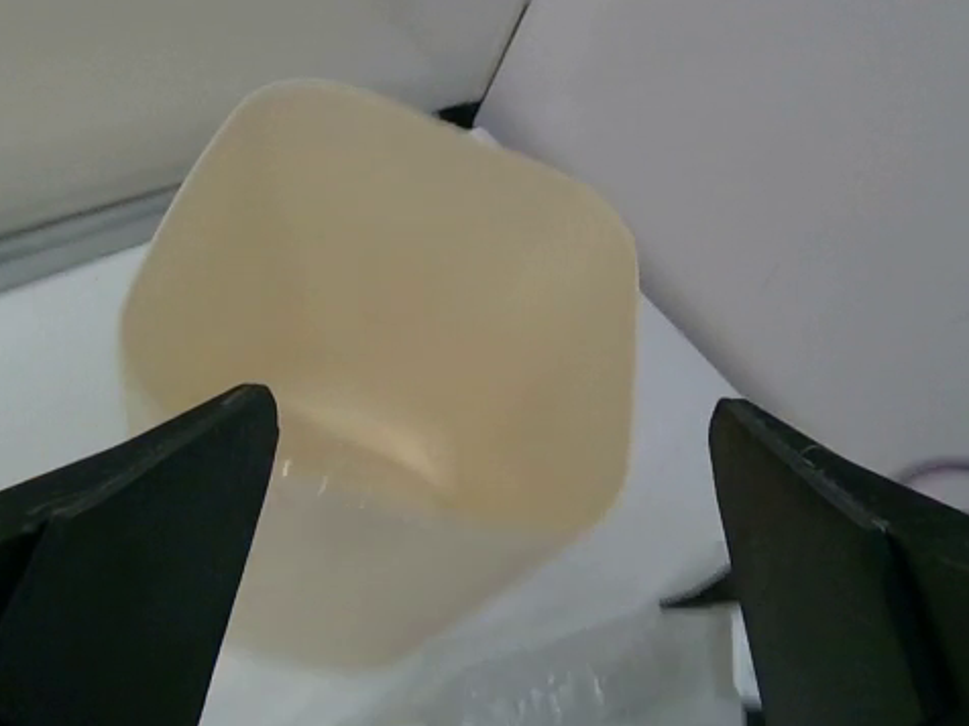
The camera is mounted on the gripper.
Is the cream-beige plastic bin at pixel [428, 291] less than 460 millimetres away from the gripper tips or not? Yes
